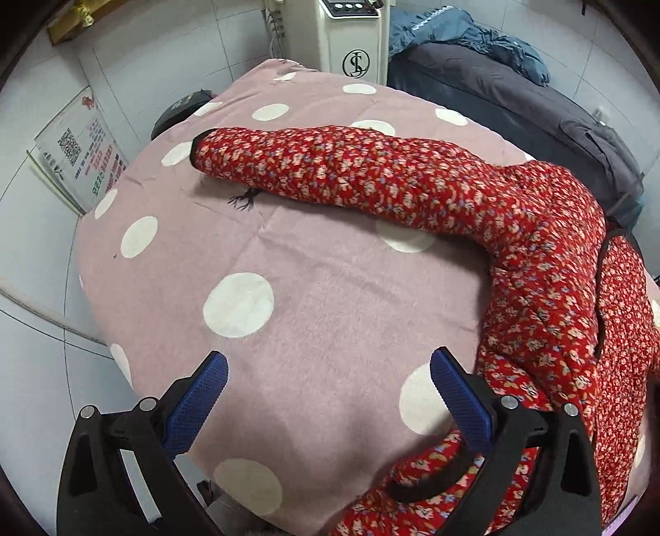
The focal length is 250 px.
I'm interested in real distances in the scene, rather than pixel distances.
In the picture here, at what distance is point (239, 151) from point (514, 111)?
0.93 meters

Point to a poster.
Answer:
(83, 156)

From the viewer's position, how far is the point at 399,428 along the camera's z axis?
0.18 meters

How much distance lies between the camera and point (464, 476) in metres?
0.11

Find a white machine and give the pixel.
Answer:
[351, 37]

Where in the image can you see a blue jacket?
(461, 37)

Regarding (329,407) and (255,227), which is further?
(255,227)

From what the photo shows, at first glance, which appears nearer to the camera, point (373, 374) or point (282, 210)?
point (373, 374)

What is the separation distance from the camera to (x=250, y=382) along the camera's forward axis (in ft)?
0.66

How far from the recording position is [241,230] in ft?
0.90

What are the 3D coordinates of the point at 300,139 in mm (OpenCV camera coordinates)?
(-32, -158, 261)

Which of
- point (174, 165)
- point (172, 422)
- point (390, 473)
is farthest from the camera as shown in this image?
point (174, 165)

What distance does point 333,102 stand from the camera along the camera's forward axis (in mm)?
390

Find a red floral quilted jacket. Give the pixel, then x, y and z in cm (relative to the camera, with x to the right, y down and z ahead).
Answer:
[536, 288], at (17.6, 0.9, 16.3)

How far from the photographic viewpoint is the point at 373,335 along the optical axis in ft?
0.72

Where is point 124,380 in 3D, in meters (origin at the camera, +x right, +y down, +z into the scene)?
(-0.225, 0.114, 0.197)

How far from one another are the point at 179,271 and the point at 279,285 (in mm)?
123

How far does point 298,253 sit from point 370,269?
0.243 feet

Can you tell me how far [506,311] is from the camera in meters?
0.18

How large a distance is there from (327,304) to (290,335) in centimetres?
4.5

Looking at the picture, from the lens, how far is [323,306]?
0.761 feet
